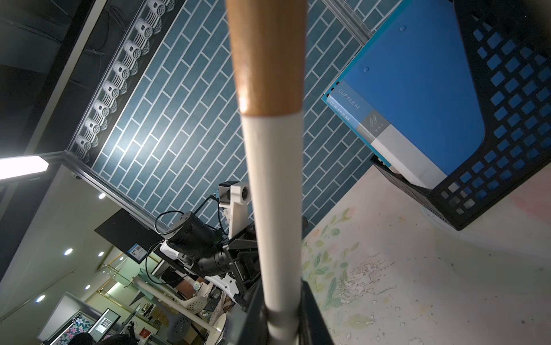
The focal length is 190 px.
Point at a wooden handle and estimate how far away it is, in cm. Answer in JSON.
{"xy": [267, 23], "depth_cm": 3.5}
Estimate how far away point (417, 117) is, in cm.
34.7
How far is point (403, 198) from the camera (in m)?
0.48
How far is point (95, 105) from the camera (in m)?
0.71
